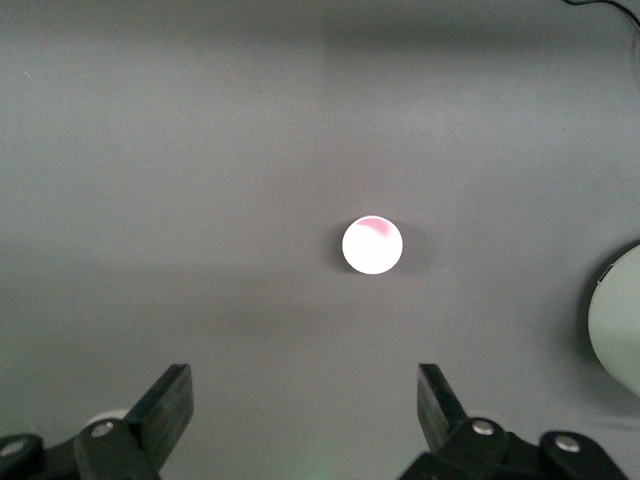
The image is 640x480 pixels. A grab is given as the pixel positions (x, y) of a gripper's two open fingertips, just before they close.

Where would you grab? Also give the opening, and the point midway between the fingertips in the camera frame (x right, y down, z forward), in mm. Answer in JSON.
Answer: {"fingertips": [[339, 249], [403, 235]], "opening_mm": 90, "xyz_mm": [66, 1, 530]}

